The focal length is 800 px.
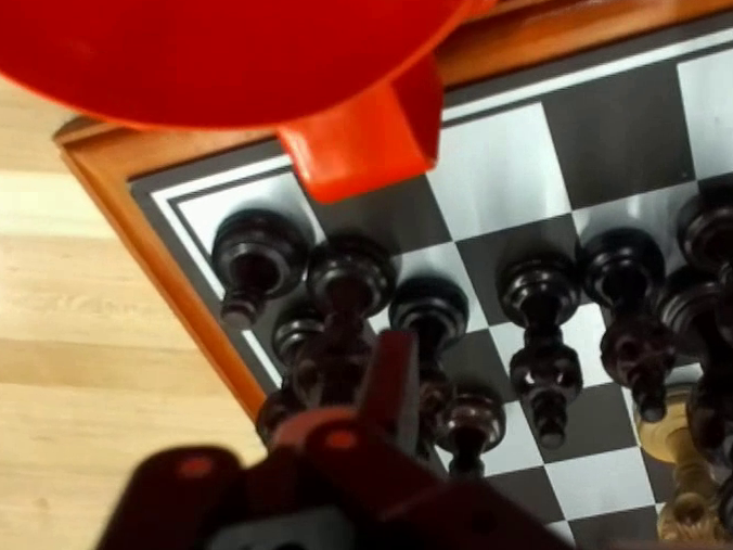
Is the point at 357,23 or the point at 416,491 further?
the point at 357,23

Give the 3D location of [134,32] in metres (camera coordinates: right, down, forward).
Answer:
(-0.050, -0.054, 0.187)

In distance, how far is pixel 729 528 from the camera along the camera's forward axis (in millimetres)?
192

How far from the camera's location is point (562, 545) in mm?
85

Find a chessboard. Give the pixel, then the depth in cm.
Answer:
(663, 0), 20.3 cm

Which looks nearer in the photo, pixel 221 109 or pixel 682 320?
pixel 221 109

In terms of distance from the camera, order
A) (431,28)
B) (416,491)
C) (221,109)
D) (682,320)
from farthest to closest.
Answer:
1. (682,320)
2. (221,109)
3. (431,28)
4. (416,491)

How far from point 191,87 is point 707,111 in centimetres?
13.9

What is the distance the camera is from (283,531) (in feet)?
0.37

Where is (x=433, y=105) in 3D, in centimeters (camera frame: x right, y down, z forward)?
(1.7, -4.3, 20.1)

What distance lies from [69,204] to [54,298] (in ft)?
0.15

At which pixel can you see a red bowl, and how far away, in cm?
(229, 9), 19.5 cm

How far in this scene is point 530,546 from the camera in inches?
3.32

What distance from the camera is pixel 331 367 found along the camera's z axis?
0.22 metres

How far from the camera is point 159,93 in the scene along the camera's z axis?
177mm

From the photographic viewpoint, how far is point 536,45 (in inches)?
8.47

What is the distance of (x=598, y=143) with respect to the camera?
227 millimetres

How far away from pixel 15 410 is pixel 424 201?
0.22 meters

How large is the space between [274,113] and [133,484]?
3.38 inches
